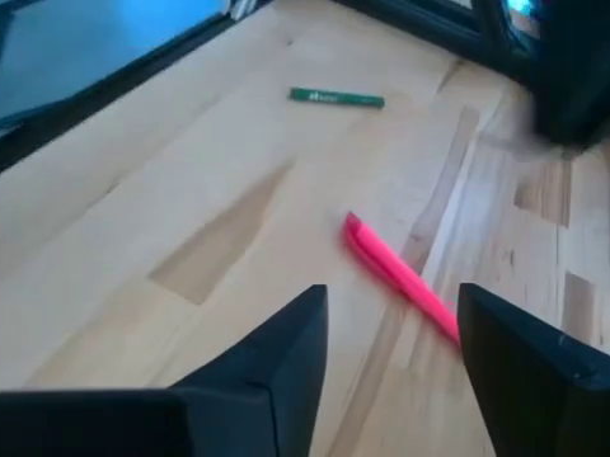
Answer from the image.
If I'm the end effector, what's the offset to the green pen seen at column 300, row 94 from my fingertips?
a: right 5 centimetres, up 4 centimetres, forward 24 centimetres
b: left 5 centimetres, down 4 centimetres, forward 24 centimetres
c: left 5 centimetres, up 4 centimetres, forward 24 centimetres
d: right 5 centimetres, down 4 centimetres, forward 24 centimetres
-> c
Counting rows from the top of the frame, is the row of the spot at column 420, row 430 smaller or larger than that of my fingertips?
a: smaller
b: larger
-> b
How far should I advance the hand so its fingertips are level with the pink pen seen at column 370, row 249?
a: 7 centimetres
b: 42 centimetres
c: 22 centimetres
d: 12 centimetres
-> d
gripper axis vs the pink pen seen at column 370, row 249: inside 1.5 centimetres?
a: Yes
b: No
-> b
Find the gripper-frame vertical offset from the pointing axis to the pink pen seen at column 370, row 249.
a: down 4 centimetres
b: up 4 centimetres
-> a
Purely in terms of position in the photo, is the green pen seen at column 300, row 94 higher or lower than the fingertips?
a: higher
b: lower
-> a
